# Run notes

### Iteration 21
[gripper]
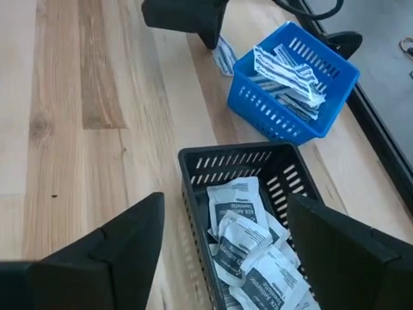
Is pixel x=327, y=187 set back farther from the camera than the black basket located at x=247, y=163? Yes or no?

Yes.

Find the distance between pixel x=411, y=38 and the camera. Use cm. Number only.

294.5

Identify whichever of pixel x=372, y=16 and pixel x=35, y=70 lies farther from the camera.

pixel x=372, y=16

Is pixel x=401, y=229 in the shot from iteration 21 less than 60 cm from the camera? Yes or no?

Yes.


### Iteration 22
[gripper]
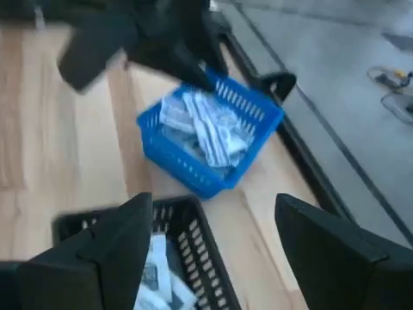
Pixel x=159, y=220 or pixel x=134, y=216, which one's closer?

pixel x=134, y=216

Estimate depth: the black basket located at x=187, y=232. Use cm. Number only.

23.7

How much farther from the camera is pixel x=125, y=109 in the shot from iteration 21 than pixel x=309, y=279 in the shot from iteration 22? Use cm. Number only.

19.4

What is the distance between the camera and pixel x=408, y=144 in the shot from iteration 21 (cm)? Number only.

199.3

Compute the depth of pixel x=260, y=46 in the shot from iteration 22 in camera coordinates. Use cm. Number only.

260.7

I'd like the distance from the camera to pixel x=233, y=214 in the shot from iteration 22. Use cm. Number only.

30.1

